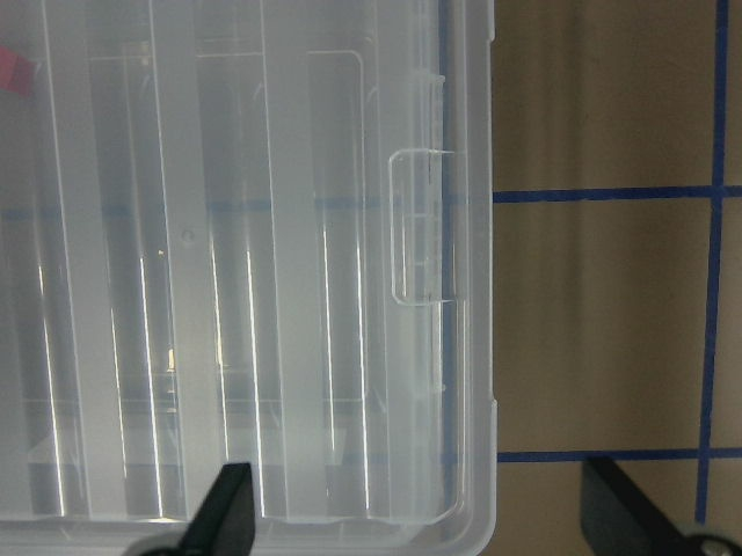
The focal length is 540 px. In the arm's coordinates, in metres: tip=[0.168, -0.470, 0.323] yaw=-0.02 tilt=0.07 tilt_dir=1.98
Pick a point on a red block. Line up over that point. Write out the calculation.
Red block: pixel (16, 70)
Going straight down, the gripper lands at: (398, 323)
Gap right in the picture ≈ -0.226 m
Gap up in the picture ≈ 0.179 m
Picture right, in the arm's axes = (cos(yaw), sin(yaw)) = (cos(-0.02), sin(-0.02)) = (1.000, -0.020)
Picture up, in the arm's axes = (-sin(yaw), cos(yaw)) = (0.020, 1.000)
Move = gap right × picture right + gap up × picture up = -0.226 × (1.000, -0.020) + 0.179 × (0.020, 1.000) = (-0.222, 0.184) m
New position = tip + move = (0.168, -0.470) + (-0.222, 0.184) = (-0.054, -0.286) m
Distance to move = √((-0.222)² + 0.184²) = 0.288 m
Already lined up (within 0.02 m)? 0.288 ≥ 0.02, so no
